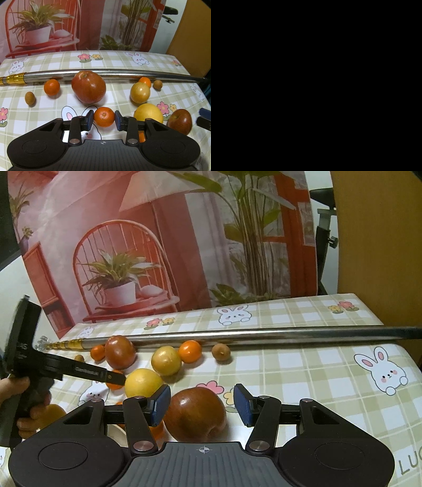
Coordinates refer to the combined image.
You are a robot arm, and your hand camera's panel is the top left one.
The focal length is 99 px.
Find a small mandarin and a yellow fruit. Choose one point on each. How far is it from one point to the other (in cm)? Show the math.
Small mandarin: pixel (104, 117), depth ≈ 14.1 cm
Yellow fruit: pixel (139, 92), depth ≈ 18.8 cm
Difference in the image plane ≈ 7.9 cm
Depth difference = 18.8 − 14.1 = 4.7 cm
Total distance = √(difference in the image plane² + depth difference²) = √(7.9² + 4.7²) = 9.2 cm
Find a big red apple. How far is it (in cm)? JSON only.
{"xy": [89, 87], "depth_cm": 16.8}
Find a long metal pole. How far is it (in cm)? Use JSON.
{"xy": [118, 73], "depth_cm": 23.2}
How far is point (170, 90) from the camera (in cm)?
25.6
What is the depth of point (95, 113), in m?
0.15
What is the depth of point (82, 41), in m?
0.48
